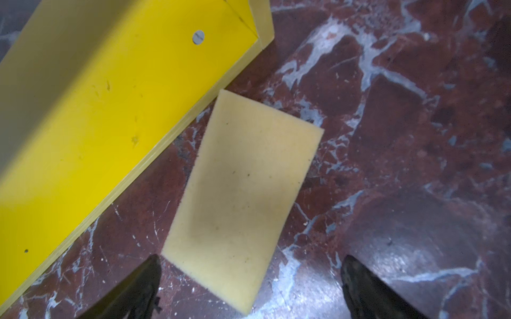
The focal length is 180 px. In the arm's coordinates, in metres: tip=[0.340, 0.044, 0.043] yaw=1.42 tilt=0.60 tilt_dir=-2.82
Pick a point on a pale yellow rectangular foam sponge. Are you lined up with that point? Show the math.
Pale yellow rectangular foam sponge: pixel (259, 145)
Spot straight below the gripper: (250, 256)
Gap right in the picture ≈ 0.005 m
Gap up in the picture ≈ 0.058 m
Picture right, in the arm's axes = (cos(yaw), sin(yaw)) = (cos(1.42), sin(1.42)) = (0.150, 0.989)
Picture up, in the arm's axes = (-sin(yaw), cos(yaw)) = (-0.989, 0.150)
Move = gap right × picture right + gap up × picture up = 0.005 × (0.150, 0.989) + 0.058 × (-0.989, 0.150) = (-0.057, 0.014) m
Goal = tip + move = (0.340, 0.044) + (-0.057, 0.014) = (0.283, 0.058) m
Length of the move = √((-0.057)² + 0.014²) = 0.059 m
Lined up (within 0.02 m)? 0.059 ≥ 0.02, so no
